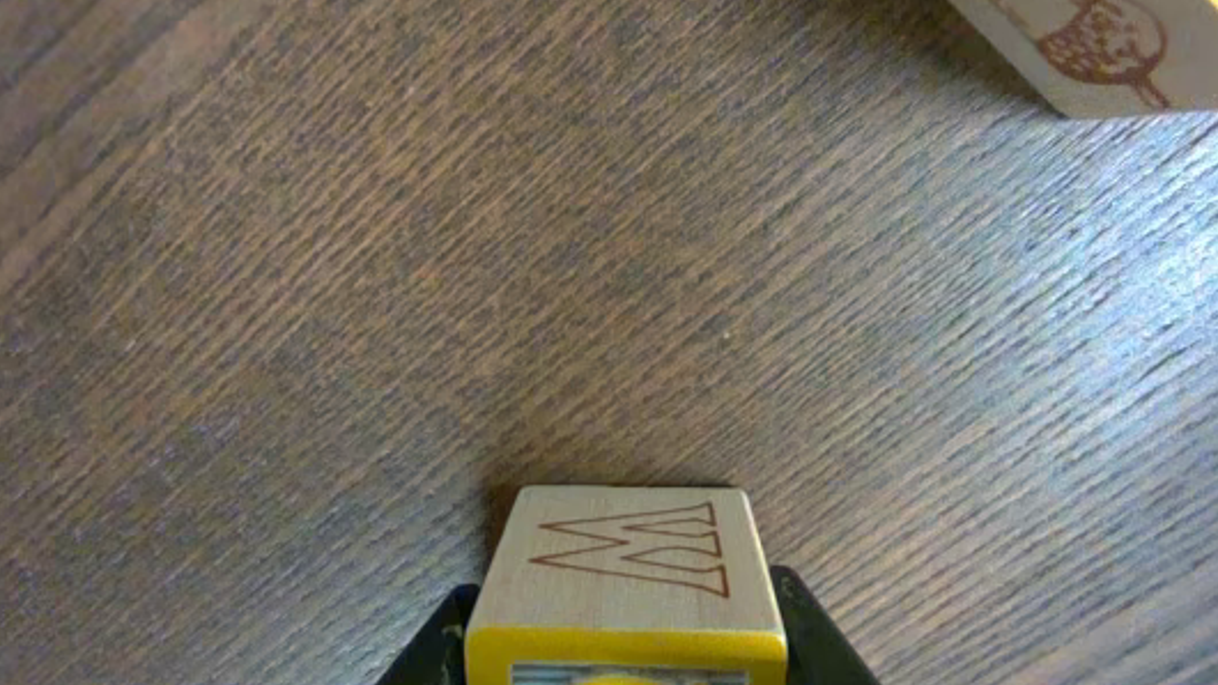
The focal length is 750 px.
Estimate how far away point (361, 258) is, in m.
0.092
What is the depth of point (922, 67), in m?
0.084
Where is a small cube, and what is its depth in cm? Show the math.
Location: (623, 644)
Edge pixels: (469, 630), (782, 630)
Size in pixels = 782 − 469 = 313 px
Real size ≈ 2.9 cm
Distance from the camera = focal length × real size ÷ size in pixels = 750 × 2.9 ÷ 313 = 6.9 cm
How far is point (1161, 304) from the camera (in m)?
0.090
